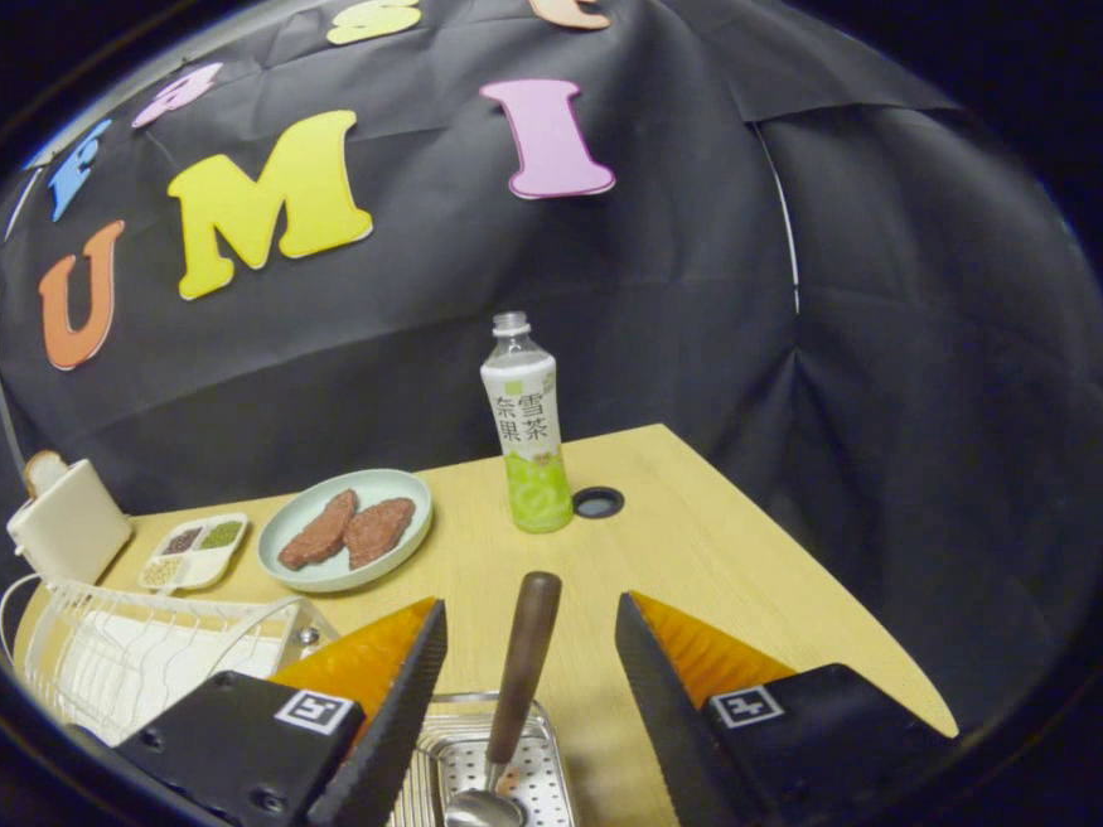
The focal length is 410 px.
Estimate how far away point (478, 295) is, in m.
0.555
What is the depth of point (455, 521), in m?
0.406
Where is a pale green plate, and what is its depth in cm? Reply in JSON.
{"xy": [400, 491], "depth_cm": 47.0}
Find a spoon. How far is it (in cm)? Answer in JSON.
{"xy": [513, 699], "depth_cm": 10.8}
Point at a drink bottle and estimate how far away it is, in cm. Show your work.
Pixel: (530, 421)
Edge pixels: (497, 428), (558, 416)
Span in the image = √((558 - 497)² + (428 - 416)²) = 62 px
Real span ≈ 4.9 cm
Distance from the camera = focal length × real span / span in the image = 410 × 4.9 / 62 = 32.4 cm
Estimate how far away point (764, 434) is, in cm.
75.0
